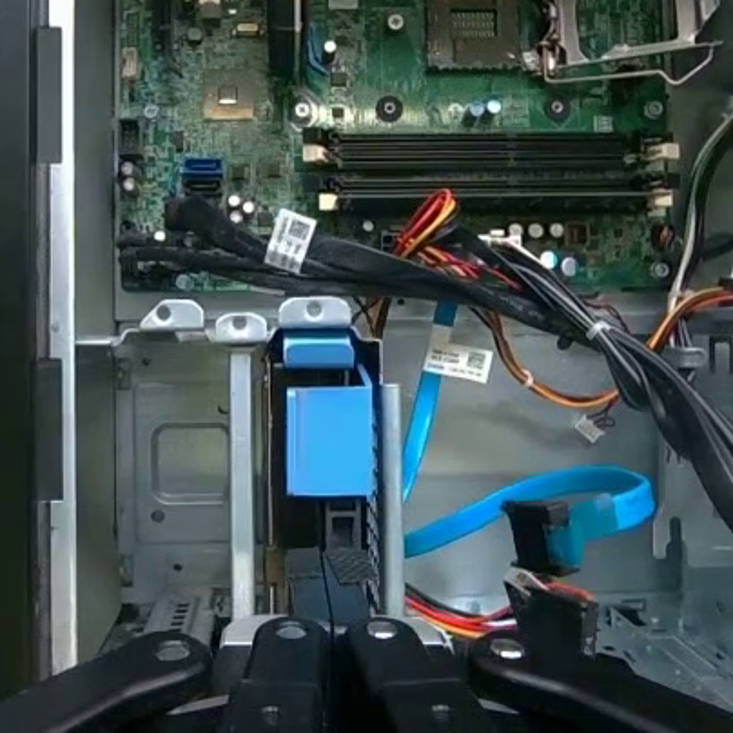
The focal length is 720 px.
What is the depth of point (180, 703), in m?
0.102
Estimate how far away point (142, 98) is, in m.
0.318
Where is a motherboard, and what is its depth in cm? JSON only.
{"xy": [336, 24], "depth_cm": 32.1}
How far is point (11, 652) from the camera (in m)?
0.154
